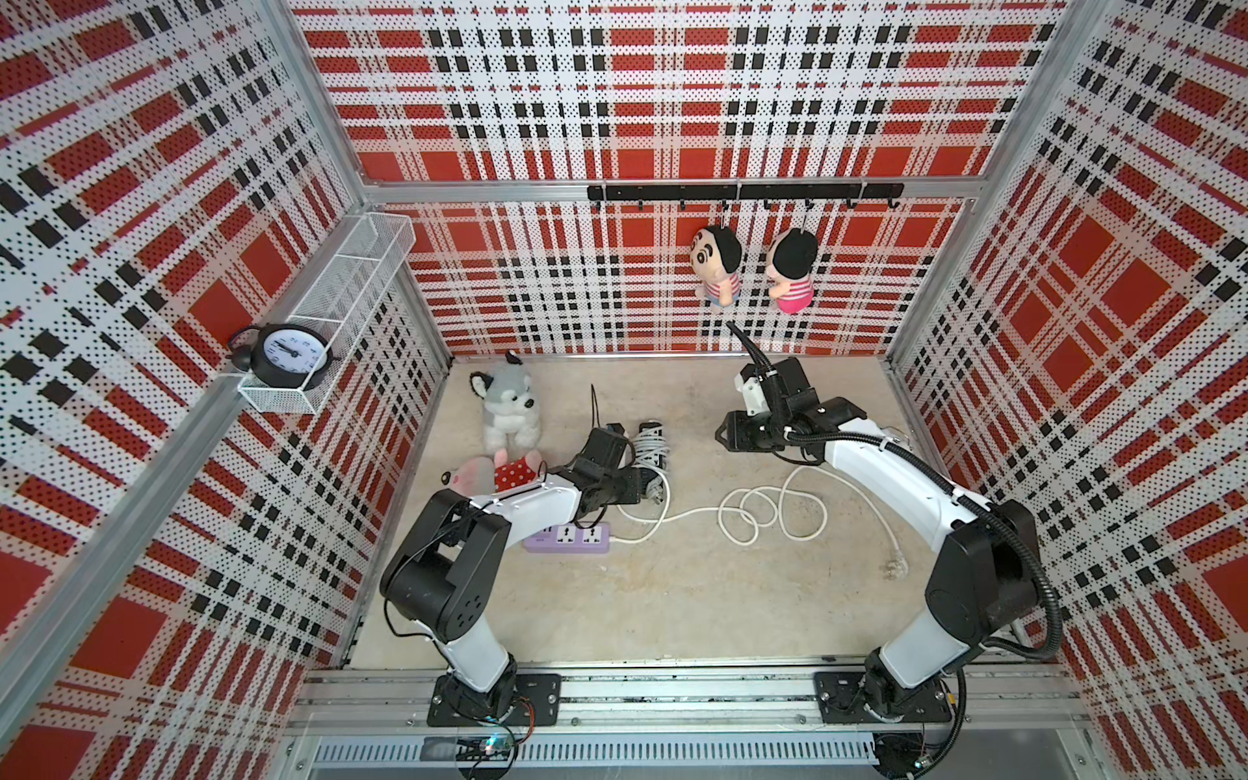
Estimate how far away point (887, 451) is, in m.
0.552
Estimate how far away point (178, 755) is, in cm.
56.6
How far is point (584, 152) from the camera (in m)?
0.880
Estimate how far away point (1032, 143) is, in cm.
83.6
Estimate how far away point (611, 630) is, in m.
0.826
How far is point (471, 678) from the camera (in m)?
0.598
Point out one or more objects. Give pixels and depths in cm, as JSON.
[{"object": "aluminium base rail", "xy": [617, 721], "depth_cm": 74.1}, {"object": "black hook rail", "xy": [810, 192], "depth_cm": 89.9}, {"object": "white wire mesh shelf", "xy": [362, 258], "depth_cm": 80.2}, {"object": "hanging doll pink shirt", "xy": [789, 277], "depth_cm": 98.3}, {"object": "black alarm clock", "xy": [298, 356], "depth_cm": 65.7}, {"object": "hanging doll striped shirt", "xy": [715, 251], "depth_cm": 92.8}]
